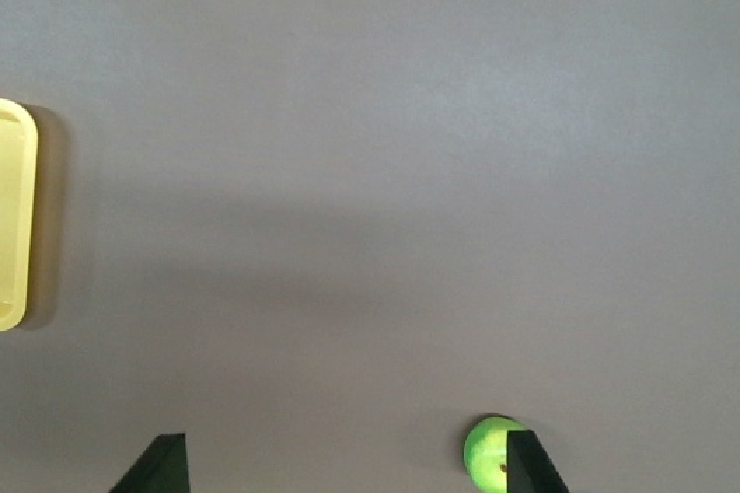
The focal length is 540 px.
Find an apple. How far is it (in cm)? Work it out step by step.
Pixel: (487, 439)
Edges: (480, 489), (500, 416)
Apparent size = √((500 - 480)² + (489 - 416)²) = 76 px
Physical size ≈ 8.1 cm
Distance from the camera = focal length × physical size / apparent size = 540 × 8.1 / 76 = 57.6 cm
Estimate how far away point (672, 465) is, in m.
0.631
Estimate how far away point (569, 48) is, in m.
0.555
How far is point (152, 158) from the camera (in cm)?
60.3
